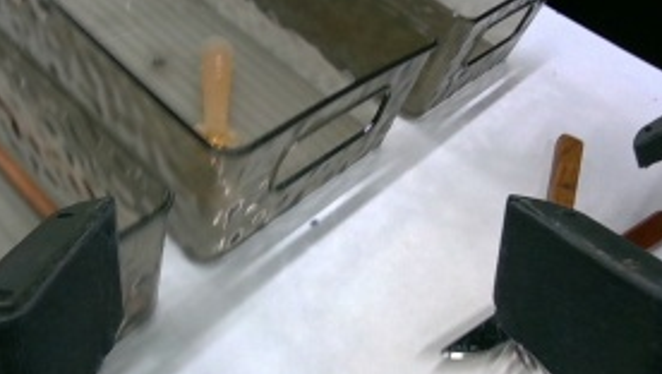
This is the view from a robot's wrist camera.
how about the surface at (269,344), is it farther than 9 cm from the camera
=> Yes
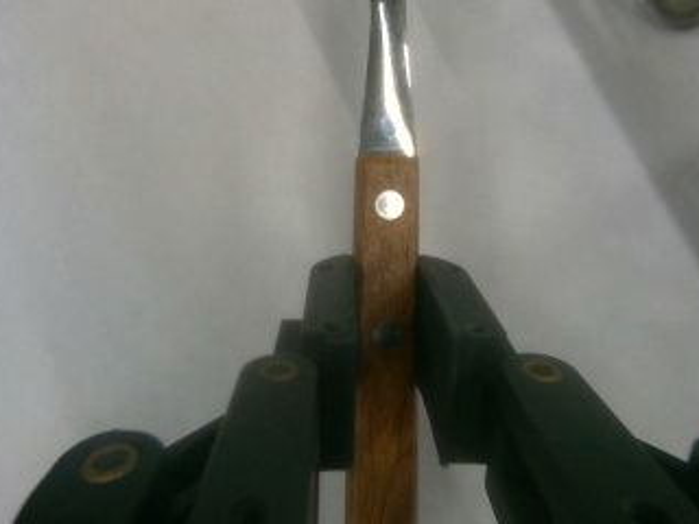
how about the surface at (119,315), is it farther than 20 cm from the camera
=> No
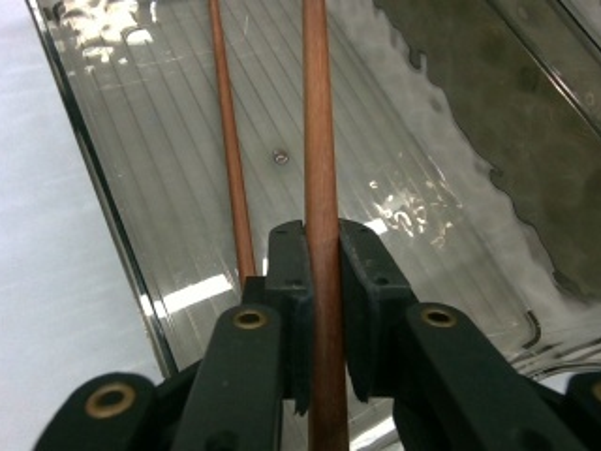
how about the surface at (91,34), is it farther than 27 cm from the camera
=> No
